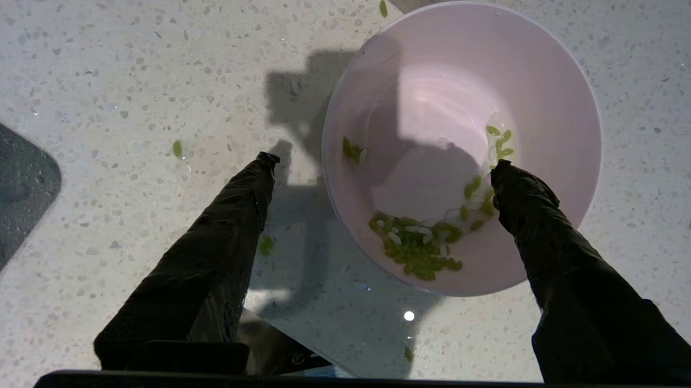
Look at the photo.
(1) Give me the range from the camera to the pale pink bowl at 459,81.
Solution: 19.0 cm
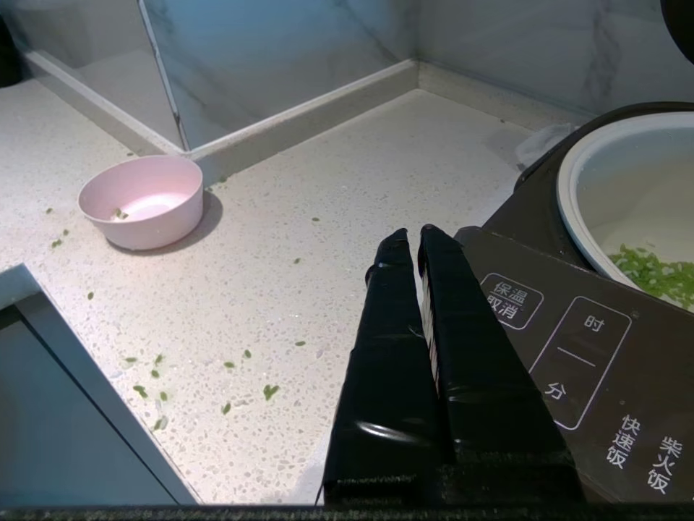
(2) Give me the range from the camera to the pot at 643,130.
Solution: 29.1 cm
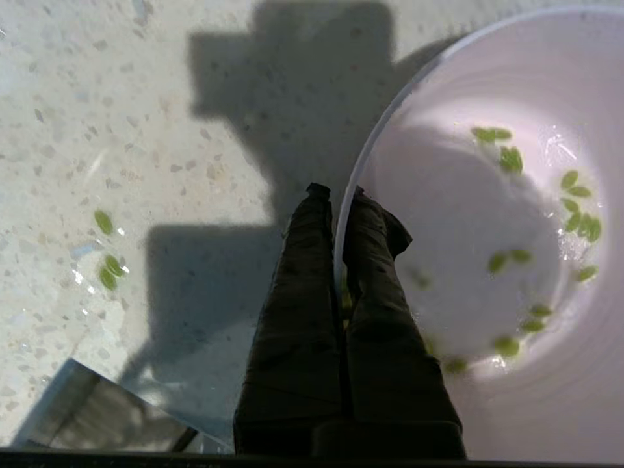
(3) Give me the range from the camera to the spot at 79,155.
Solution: 13.4 cm
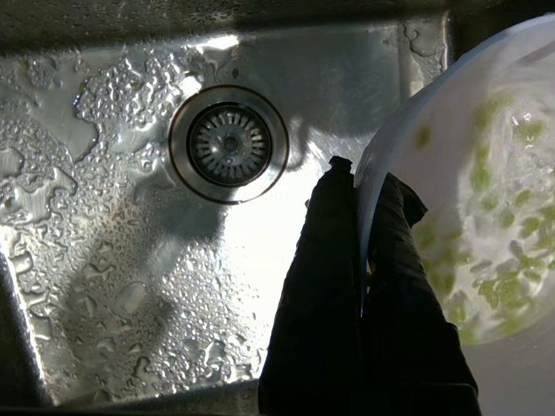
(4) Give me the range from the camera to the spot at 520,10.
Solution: 26.6 cm
